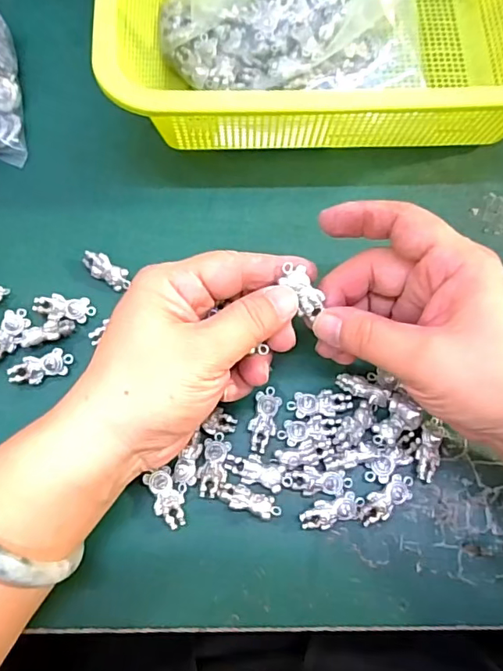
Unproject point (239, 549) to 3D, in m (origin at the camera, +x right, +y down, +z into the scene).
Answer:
(-0.006, 0.107, 0.259)

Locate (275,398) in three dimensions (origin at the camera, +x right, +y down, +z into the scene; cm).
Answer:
(1.3, 3.4, 28.0)

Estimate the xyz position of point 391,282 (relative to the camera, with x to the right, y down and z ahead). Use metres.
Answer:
(0.066, -0.025, 0.242)

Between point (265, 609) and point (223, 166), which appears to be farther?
point (223, 166)

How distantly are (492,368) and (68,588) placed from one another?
218 millimetres

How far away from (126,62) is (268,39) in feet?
0.295

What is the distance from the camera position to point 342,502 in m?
0.260

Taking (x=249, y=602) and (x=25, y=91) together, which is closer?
(x=249, y=602)

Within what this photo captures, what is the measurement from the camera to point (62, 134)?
336 mm

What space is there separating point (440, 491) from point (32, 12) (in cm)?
41.9

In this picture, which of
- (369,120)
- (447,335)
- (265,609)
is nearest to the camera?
(447,335)

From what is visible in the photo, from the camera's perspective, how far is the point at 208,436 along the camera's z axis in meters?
0.271

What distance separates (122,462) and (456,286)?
15.5 cm

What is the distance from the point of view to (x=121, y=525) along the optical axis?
26.3 cm

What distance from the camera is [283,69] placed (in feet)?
1.020

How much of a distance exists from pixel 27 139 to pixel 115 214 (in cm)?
8.1

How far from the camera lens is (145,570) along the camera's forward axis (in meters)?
0.255

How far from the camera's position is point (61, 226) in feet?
1.039

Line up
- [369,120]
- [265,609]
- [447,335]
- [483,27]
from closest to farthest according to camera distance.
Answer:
[447,335] < [265,609] < [369,120] < [483,27]

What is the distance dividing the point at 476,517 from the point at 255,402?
12.7 centimetres

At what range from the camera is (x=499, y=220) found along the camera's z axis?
0.318 m

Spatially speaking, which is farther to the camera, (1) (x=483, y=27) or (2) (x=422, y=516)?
(1) (x=483, y=27)

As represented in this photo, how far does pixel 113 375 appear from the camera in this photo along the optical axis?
0.668ft
